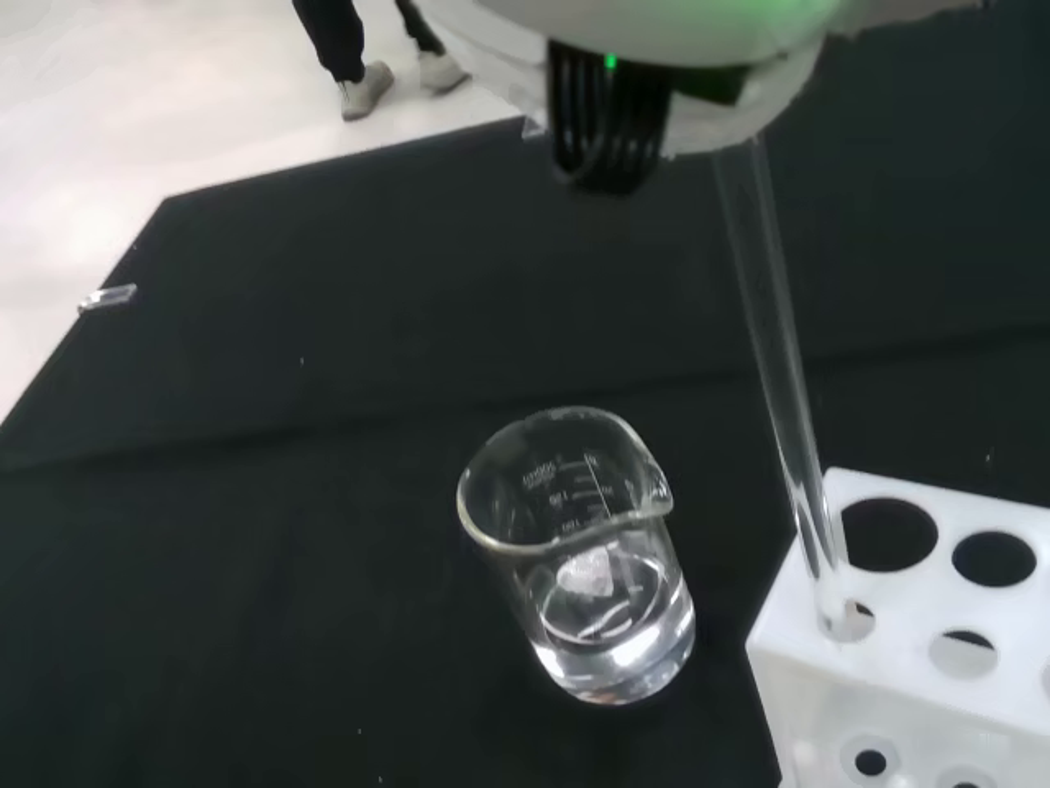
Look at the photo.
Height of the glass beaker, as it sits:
9.8 cm
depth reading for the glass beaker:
39.5 cm
